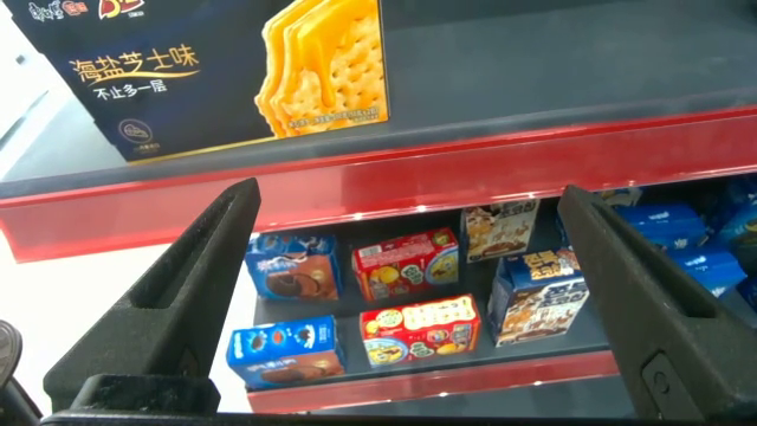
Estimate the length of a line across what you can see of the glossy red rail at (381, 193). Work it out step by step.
Physical span: about 3.9 cm
Edge pixels: (376, 153), (384, 216)
Span in pixels = sqrt((384 - 376)^2 + (216 - 153)^2) = 64 px
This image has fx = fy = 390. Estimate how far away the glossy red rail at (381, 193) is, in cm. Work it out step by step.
Distance from the camera = focal length * physical span / span in pixels = 390 * 3.9 / 64 = 23.8 cm
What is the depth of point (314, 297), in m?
0.577
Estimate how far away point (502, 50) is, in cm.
27.2
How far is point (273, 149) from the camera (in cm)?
22.4
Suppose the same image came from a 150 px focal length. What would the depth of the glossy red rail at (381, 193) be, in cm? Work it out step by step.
Distance from the camera = focal length * physical span / span in pixels = 150 * 3.9 / 64 = 9.1 cm
